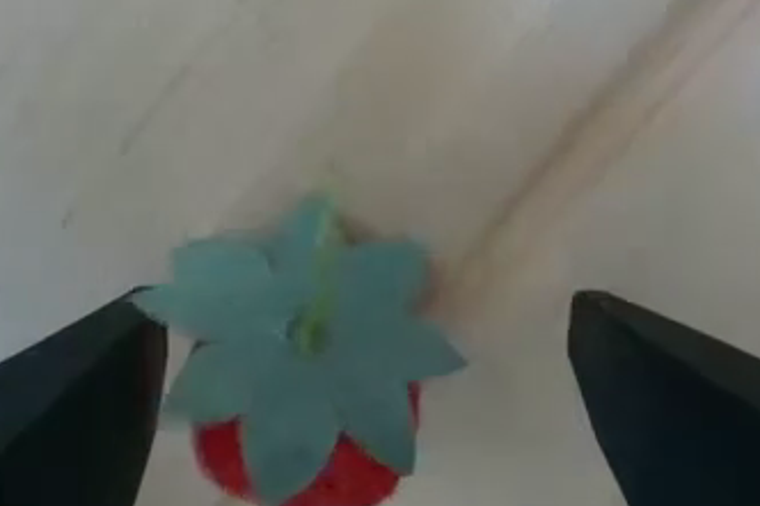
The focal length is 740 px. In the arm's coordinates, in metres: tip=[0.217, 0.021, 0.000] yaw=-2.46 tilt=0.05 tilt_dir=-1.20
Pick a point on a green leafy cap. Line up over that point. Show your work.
Green leafy cap: pixel (303, 372)
Where the gripper would land: (372, 318)
Error right in the image ~ -0.011 m
Error up in the image ~ 0.000 m
Image right, in the arm's axes = (cos(yaw), sin(yaw)) = (cos(-2.46), sin(-2.46)) = (-0.777, -0.630)
Image up, in the arm's axes = (-sin(yaw), cos(yaw)) = (0.630, -0.777)
Move = error right * image right + error up * image up = -0.011 * (-0.777, -0.630) + 0.000 * (0.630, -0.777) = (0.009, 0.007) m
Goal = tip + move = (0.217, 0.021) + (0.009, 0.007) = (0.226, 0.028) m
Distance to move = sqrt(0.009**2 + 0.007**2) = 0.011 m
Lined up before moving (within 0.02 m)? 0.011 < 0.02, so yes
